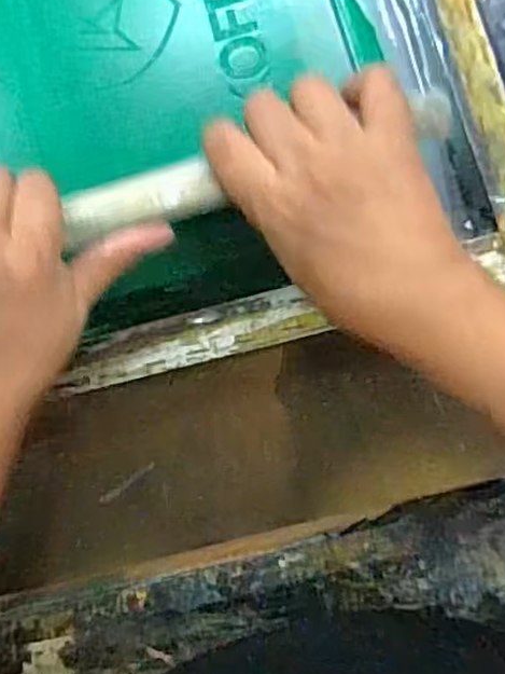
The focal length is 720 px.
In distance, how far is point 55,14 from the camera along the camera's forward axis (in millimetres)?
476

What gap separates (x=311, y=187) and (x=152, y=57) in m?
0.210

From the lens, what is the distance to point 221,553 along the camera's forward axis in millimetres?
461

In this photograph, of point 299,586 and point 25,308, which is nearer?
point 25,308

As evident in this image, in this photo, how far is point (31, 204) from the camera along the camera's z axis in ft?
1.095

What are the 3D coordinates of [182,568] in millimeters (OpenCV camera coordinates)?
(-47, 143, 454)

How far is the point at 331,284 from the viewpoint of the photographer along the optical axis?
35.1cm

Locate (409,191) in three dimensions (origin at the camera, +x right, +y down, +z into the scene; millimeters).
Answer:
(69, -68, 343)

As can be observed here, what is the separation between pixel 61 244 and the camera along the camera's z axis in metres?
0.344

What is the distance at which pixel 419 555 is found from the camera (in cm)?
46.2

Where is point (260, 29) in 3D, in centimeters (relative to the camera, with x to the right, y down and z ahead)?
(0.2, -20.8, 48.1)

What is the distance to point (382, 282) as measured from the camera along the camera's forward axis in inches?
13.52

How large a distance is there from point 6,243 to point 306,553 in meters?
0.265

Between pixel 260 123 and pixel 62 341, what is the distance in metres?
0.145

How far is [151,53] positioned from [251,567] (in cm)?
34.3

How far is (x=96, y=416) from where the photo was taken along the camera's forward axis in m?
0.507

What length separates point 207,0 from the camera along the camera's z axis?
18.69 inches

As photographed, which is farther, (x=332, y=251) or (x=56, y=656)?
(x=56, y=656)

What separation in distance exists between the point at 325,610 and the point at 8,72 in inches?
16.02

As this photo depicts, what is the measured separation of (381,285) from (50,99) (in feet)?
0.905
